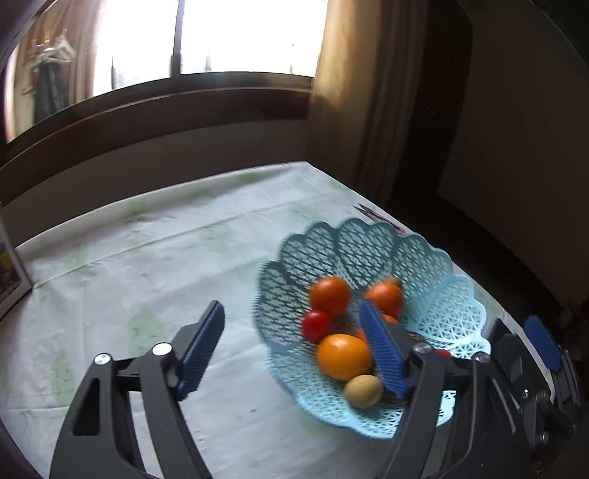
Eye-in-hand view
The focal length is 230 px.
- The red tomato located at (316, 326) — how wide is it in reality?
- approximately 24 mm
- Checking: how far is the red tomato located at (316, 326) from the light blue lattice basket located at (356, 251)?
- approximately 106 mm
